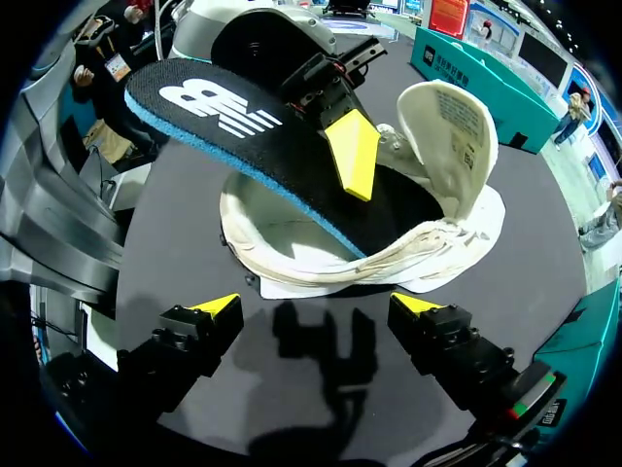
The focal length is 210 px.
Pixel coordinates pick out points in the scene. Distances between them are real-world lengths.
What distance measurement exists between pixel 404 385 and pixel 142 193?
464mm

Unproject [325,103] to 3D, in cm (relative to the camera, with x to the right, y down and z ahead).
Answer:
(0.6, -7.0, 10.7)

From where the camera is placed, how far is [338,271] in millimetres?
117

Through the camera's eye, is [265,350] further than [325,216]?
Yes

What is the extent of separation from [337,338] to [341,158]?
0.159m

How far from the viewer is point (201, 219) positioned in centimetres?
23.4

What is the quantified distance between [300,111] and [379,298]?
0.179 meters

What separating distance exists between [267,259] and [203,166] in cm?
23.6

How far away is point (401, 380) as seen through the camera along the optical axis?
0.476ft

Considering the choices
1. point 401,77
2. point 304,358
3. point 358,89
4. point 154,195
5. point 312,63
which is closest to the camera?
point 312,63

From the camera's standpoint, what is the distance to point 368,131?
0.095 m

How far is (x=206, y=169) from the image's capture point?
271mm

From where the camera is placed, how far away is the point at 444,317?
64 mm

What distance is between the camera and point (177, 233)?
228mm

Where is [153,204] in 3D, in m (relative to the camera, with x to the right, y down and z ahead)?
(-0.257, -0.030, 0.252)

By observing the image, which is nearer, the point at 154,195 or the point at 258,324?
the point at 258,324

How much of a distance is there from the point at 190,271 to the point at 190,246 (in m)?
0.032

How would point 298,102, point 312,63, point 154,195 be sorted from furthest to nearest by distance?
point 154,195, point 298,102, point 312,63

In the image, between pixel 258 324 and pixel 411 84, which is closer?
pixel 258 324

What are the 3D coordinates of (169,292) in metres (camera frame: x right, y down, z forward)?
(-0.176, 0.083, 0.194)

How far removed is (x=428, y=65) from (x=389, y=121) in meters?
0.304

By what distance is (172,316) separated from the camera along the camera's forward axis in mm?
61

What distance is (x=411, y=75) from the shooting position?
396 mm
